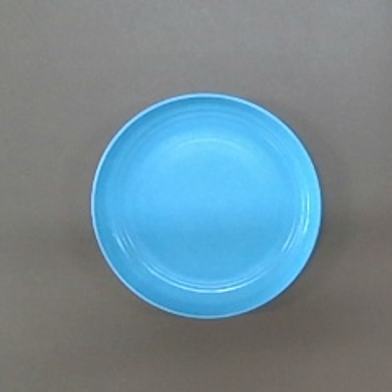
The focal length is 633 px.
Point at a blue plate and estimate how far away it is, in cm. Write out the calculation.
Position in the image: (209, 205)
Endpoints: (91, 205), (321, 205)
Apparent size = 321 - 91 = 230 px
True size ~ 19.7 cm
Distance = focal length * true size / apparent size = 633 * 19.7 / 230 = 54.2 cm
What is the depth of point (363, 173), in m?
0.566
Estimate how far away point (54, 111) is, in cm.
54.9
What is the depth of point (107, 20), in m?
0.537
